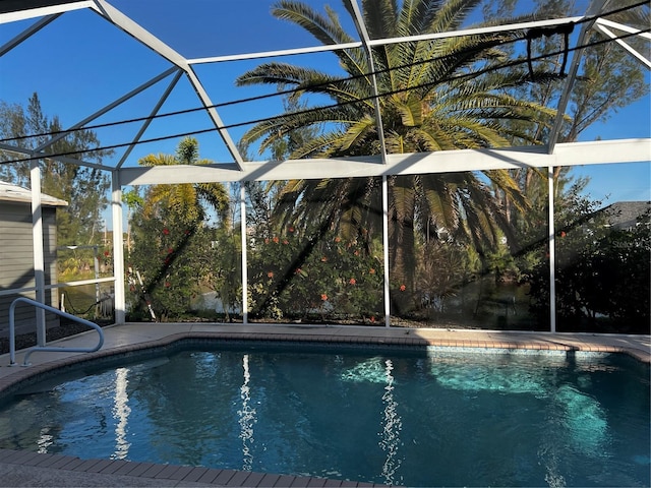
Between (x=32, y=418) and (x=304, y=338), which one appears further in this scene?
(x=304, y=338)

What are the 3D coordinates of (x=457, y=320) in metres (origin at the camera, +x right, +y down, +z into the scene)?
(2.38, 1.39, 8.48)

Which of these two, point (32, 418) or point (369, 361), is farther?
point (369, 361)

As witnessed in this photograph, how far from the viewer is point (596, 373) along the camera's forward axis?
6.24 metres

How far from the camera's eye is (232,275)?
9461mm

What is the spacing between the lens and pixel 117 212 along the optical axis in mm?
9367

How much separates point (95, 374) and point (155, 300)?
3.18 meters

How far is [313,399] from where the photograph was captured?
18.3 feet

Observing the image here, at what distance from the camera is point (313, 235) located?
9281 millimetres

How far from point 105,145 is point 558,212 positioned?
8.04m

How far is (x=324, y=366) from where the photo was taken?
6.86m

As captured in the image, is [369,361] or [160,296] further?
[160,296]

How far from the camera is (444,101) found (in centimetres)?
911

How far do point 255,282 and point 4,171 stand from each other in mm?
4597

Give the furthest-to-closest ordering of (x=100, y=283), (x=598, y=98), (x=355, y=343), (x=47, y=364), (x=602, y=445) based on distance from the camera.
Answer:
(x=598, y=98) > (x=100, y=283) > (x=355, y=343) > (x=47, y=364) > (x=602, y=445)

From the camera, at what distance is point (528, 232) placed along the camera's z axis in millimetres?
8156

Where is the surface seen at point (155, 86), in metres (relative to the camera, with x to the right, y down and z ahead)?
(-2.68, -2.47, 7.37)

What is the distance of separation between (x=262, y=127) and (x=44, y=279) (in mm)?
4809

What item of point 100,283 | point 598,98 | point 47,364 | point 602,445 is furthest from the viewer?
point 598,98

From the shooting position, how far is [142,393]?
5.74 m

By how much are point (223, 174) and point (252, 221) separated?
1.14 m

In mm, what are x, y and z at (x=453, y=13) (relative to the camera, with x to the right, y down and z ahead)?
(2069, -3735, 7609)

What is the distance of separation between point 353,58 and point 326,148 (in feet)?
5.90
